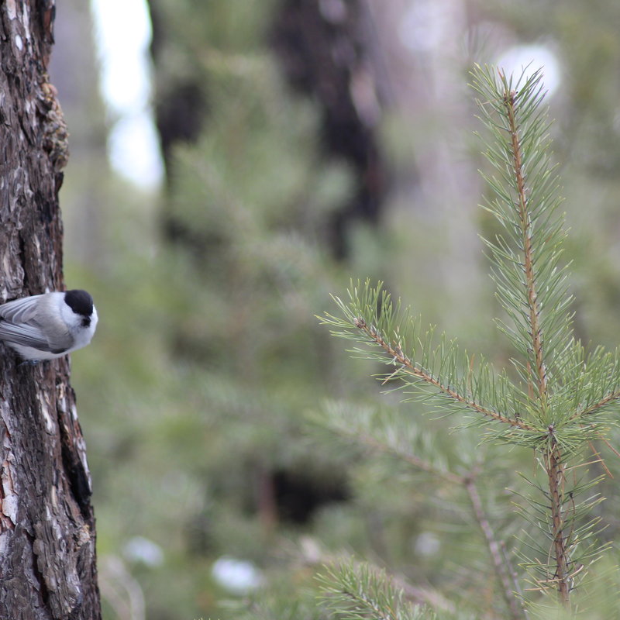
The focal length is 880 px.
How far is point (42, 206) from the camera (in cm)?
73.2
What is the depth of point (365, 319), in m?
0.592
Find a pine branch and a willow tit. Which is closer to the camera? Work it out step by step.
Pine branch: pixel (527, 242), depth ≈ 58.1 cm
Willow tit: pixel (32, 322), depth ≈ 68.3 cm
Depths: 58.1 < 68.3
Closer to the camera: pine branch
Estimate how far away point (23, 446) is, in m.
0.689
